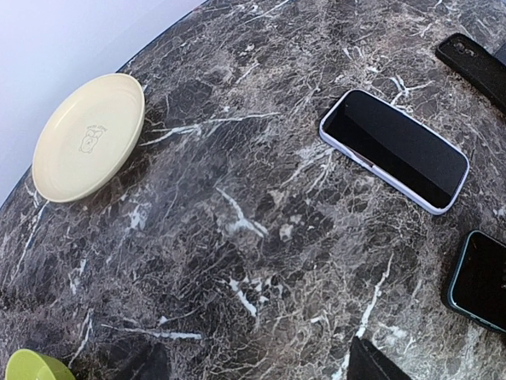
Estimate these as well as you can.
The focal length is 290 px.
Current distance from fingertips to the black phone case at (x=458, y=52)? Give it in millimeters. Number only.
421
